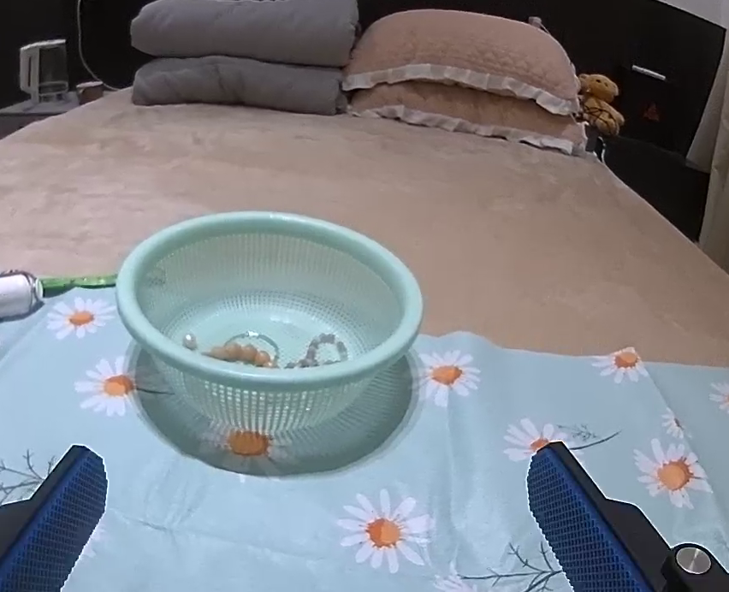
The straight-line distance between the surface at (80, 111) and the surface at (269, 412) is 123 centimeters.
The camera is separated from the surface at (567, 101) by 130 centimeters.
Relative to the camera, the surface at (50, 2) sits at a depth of 159 centimeters.
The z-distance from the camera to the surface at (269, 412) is 31 centimeters.
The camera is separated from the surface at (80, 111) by 117 centimeters.
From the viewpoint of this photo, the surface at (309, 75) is 134 centimeters away.
